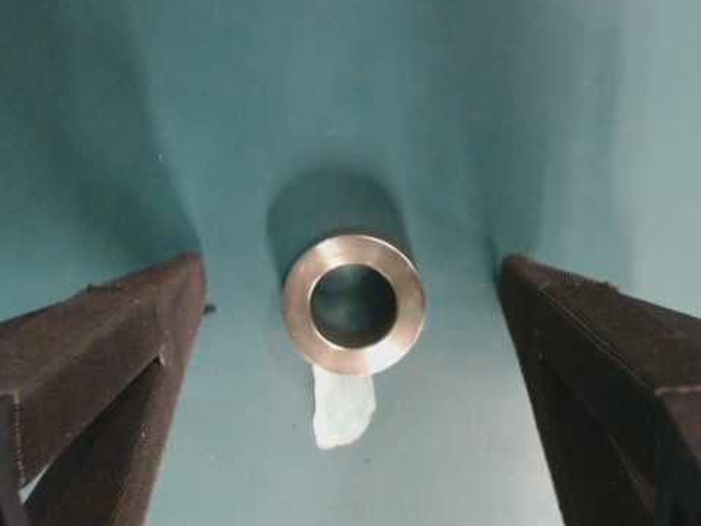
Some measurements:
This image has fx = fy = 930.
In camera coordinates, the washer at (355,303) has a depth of 0.15 m.
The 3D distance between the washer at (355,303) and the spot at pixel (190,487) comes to 0.04 m.
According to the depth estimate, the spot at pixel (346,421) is 0.16 m from the camera.
